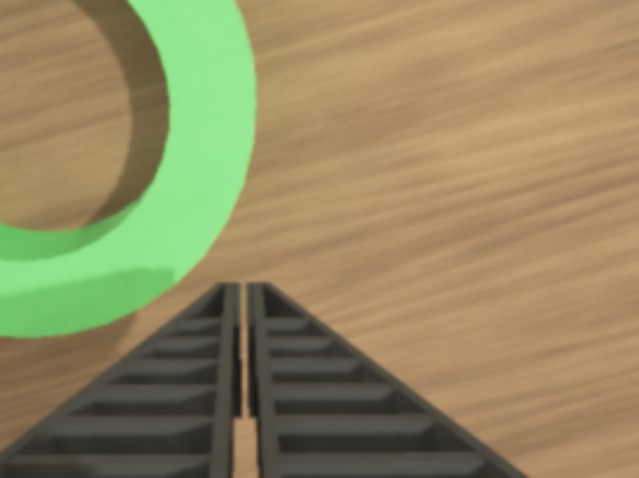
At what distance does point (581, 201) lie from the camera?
206 mm

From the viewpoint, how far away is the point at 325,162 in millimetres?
198

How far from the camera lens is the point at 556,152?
0.662ft

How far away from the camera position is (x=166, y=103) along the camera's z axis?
19.0 cm

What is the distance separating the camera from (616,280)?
0.702 ft

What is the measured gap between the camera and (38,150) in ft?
0.629
